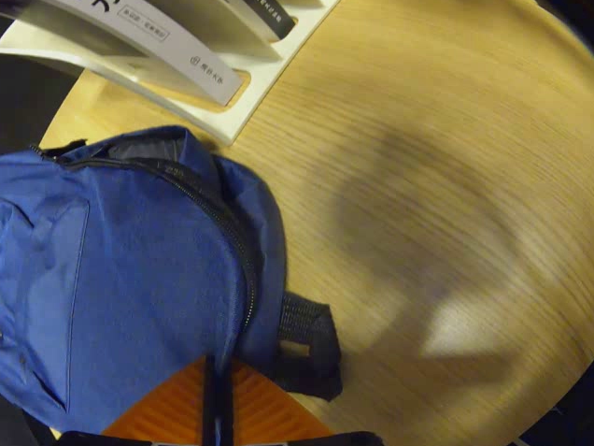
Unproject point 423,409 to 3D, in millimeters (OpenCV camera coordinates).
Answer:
(90, 122, 139)

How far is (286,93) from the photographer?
222 mm

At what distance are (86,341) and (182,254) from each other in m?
0.11

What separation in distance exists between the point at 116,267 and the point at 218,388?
12.2 centimetres

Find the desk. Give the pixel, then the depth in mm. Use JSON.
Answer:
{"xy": [452, 179], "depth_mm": 166}

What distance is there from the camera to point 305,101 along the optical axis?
0.21 meters

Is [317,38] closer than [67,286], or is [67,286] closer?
[67,286]

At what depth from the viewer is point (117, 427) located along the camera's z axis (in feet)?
0.20

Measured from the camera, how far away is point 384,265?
17.2cm

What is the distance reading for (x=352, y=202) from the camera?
0.612 ft

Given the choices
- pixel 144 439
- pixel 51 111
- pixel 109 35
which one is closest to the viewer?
pixel 144 439

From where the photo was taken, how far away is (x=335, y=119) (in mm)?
203

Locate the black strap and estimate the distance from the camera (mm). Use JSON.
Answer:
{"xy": [312, 338], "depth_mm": 164}

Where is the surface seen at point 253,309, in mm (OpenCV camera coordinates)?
(-23, 55, 160)

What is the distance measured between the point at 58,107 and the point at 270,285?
610 mm

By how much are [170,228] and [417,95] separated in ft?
0.65

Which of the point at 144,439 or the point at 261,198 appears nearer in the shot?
the point at 144,439

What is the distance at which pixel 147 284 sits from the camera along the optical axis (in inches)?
6.54

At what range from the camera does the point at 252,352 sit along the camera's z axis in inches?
5.96
